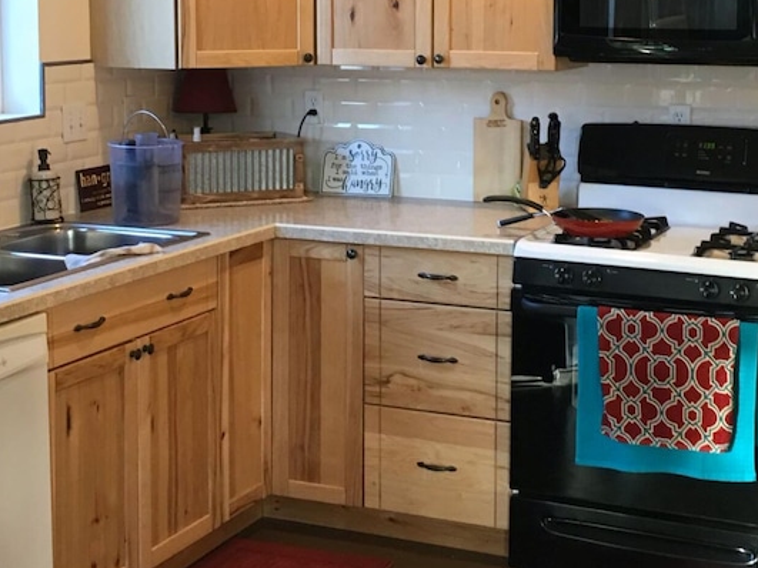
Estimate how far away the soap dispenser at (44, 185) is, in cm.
384.4
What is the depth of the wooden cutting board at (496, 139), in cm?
424.2
